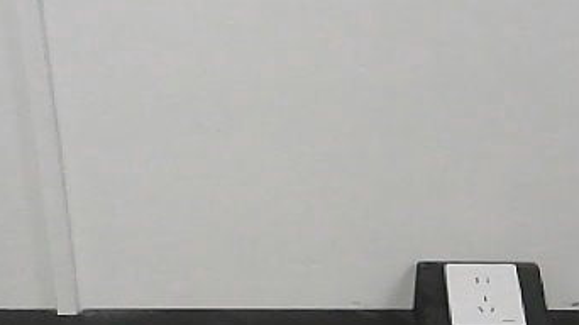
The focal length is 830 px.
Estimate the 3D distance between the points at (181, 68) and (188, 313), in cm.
30.7
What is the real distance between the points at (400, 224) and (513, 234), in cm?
13.7
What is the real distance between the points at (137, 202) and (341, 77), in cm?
28.2
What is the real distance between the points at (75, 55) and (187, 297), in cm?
32.2
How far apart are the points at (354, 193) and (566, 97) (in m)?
0.262
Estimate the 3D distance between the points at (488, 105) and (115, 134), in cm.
42.5
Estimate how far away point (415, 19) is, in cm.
90.2
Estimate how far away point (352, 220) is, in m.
1.004
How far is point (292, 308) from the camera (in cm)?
104.9
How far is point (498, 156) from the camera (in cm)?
96.9
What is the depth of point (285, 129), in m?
0.956
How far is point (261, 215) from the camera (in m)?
1.002
